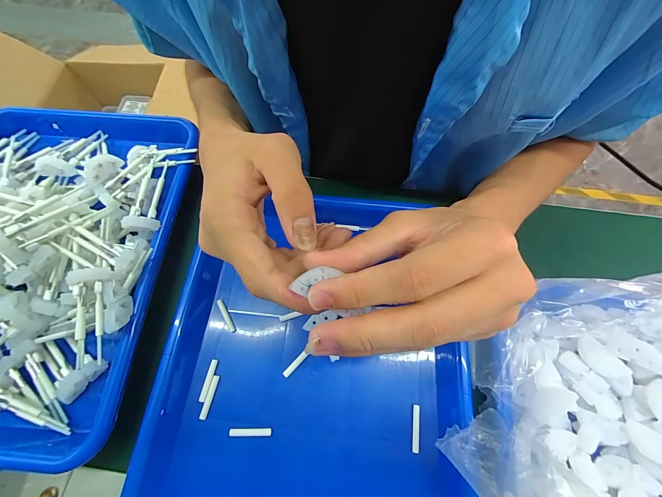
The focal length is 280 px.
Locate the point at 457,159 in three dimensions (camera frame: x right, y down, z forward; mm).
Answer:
(112, -78, 250)

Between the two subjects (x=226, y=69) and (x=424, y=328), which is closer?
(x=424, y=328)

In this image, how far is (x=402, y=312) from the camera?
0.405 ft

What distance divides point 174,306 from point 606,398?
1.266 ft

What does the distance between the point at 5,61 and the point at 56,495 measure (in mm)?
1338

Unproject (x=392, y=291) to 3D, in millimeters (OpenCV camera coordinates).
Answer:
(27, 19, 123)

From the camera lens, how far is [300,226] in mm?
150

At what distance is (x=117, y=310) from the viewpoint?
0.738 ft

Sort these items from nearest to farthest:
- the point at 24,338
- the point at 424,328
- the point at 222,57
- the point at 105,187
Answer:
the point at 424,328 → the point at 222,57 → the point at 24,338 → the point at 105,187

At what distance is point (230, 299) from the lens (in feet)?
0.91

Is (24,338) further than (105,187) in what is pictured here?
No

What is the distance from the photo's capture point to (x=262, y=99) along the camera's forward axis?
230mm

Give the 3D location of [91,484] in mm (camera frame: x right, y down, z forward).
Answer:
(-191, 189, 226)

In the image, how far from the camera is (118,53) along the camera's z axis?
3.689ft

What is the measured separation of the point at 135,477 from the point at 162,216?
0.684 ft

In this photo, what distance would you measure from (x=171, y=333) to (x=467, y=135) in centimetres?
28.6

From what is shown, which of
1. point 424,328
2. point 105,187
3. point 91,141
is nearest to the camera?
point 424,328

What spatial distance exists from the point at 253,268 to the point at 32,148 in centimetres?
38.0

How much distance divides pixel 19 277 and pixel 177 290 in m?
0.11

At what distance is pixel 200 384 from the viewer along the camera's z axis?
0.24 metres

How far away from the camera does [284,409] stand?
23.8 centimetres

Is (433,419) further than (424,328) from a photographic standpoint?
Yes

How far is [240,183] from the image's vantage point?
6.11 inches
